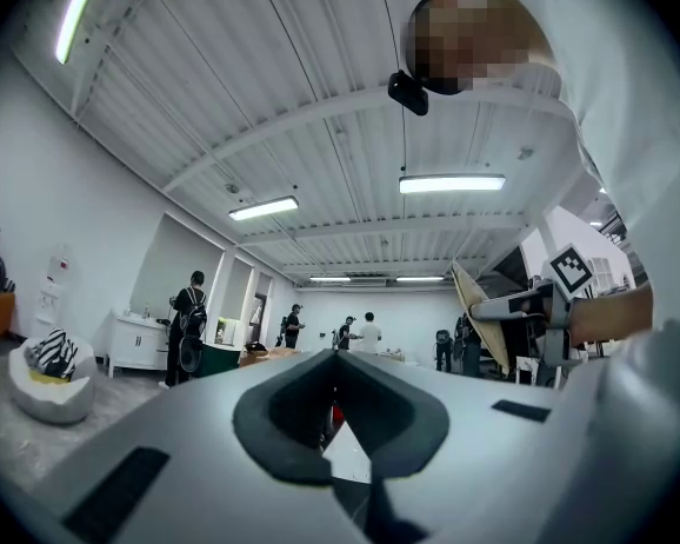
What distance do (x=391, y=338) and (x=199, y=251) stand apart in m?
4.846

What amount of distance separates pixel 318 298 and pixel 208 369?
327.1 centimetres

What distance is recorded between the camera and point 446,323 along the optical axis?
4219mm

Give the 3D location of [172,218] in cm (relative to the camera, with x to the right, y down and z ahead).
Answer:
(-286.4, -90.0, 226.4)

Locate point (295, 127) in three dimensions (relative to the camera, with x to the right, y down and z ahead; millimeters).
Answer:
(-429, -1432, 1434)

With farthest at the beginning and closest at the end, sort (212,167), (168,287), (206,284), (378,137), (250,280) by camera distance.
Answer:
(250,280) → (206,284) → (168,287) → (212,167) → (378,137)

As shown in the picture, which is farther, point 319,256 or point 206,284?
point 319,256

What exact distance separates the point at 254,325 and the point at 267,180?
150.65 inches

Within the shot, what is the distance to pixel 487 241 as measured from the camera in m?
2.987

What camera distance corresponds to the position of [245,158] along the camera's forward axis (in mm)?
1755

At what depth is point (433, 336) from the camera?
4.237 m

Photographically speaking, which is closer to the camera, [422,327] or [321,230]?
[321,230]

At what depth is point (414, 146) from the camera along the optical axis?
154.0 cm

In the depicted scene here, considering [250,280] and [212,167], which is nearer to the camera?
[212,167]

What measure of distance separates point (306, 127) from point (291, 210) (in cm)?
141.4

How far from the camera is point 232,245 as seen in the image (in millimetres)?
3640

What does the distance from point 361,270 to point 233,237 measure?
120.10 inches

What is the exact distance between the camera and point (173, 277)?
7.682ft

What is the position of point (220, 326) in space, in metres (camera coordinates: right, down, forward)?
(-2.719, 1.277, 3.521)

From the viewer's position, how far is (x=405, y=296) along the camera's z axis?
457.5 cm

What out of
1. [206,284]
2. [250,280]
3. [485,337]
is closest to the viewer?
[485,337]

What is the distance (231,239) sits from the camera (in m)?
3.314

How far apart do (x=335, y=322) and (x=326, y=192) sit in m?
3.556
